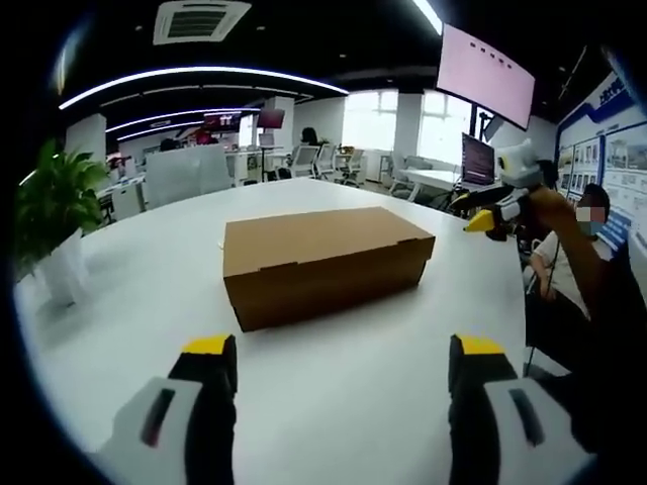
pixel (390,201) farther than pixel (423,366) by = 669 mm.
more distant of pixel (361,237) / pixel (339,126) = Pixel (339,126).
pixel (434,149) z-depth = 4269 mm.
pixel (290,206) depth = 704 mm.
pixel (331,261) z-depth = 242 mm.
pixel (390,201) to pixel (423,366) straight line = 754 mm.
